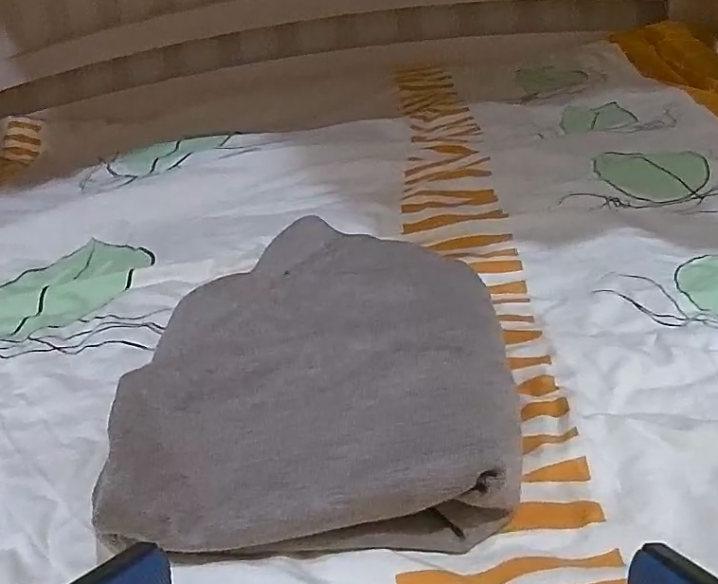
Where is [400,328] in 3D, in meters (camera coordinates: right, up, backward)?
(0.021, -0.019, -0.363)

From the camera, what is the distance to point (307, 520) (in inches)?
11.23

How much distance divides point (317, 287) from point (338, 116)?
29.93 inches

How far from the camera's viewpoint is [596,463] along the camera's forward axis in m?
0.32

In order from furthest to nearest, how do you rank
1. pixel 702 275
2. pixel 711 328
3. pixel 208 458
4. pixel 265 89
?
pixel 265 89 > pixel 702 275 > pixel 711 328 > pixel 208 458

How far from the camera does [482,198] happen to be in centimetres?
70.0

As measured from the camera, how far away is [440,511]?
11.89 inches

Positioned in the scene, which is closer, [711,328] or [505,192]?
[711,328]

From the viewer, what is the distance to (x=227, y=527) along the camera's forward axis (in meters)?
0.29

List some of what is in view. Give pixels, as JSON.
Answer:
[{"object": "orange stripe band", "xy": [454, 219]}]

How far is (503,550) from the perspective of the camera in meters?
0.28

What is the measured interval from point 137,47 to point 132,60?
4.1 cm

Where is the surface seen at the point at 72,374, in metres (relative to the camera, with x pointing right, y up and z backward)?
(-0.222, -0.059, -0.513)

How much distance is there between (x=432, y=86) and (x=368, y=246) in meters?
0.82

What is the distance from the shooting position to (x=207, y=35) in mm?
1354

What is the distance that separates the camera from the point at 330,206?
773 mm

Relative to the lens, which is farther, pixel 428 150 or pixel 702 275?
pixel 428 150

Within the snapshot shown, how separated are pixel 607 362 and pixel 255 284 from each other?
220 mm
